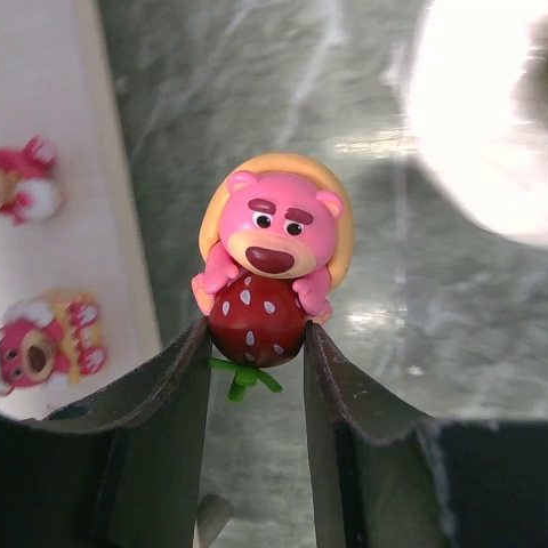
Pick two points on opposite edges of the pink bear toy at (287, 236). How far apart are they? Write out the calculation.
True size ≈ 5.0 cm
Opposite edges: (202, 231), (351, 241)
Size in the image = √((351 − 202)² + (241 − 231)²) = 149 px
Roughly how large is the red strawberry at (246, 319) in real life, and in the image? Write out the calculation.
True size ≈ 2.9 cm
Opposite edges: (210, 313), (304, 329)
Size in the image = √((304 − 210)² + (329 − 313)²) = 95 px
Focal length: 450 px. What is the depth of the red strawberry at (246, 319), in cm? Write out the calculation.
Depth = focal length × true size ÷ size in the image = 450 × 2.9 ÷ 95 = 13.7 cm
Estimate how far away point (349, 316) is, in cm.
26.6
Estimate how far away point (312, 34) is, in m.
0.24
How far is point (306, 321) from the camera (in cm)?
14.0
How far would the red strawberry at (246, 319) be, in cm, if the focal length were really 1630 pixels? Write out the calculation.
Depth = focal length × true size ÷ size in the image = 1630 × 2.9 ÷ 95 = 49.8 cm
